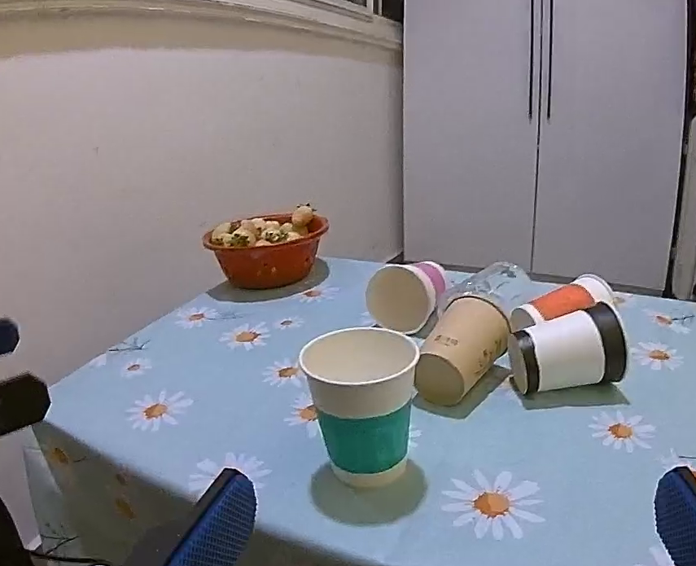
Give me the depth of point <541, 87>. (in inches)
60.3
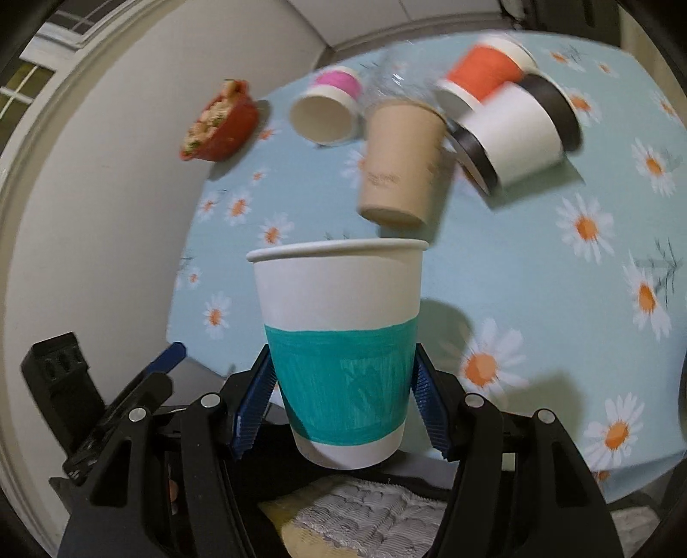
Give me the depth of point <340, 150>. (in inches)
10.5
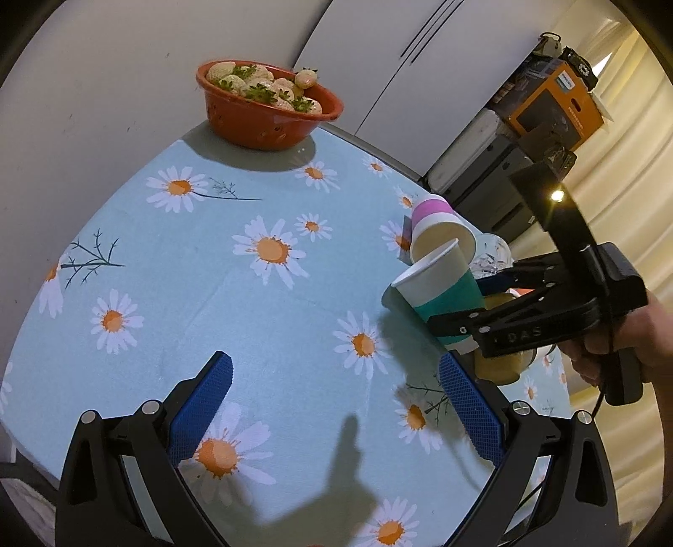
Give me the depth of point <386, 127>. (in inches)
50.9
